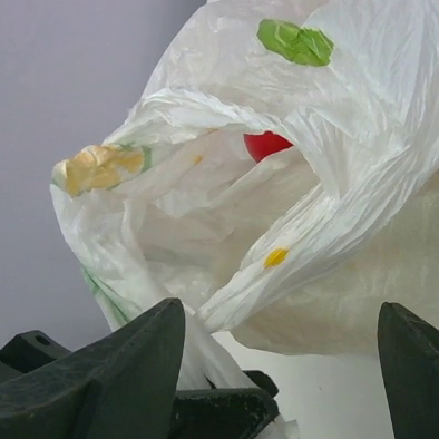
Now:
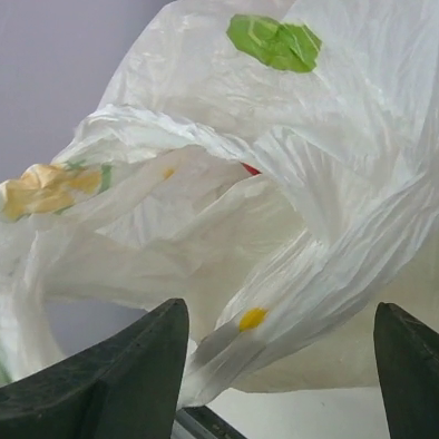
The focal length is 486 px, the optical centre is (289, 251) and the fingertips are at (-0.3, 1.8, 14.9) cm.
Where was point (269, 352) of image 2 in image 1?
[287, 285]
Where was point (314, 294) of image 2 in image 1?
[325, 237]
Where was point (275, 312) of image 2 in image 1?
[294, 252]
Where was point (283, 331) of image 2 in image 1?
[299, 267]
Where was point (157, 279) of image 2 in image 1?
[197, 242]
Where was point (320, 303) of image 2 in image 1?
[329, 244]
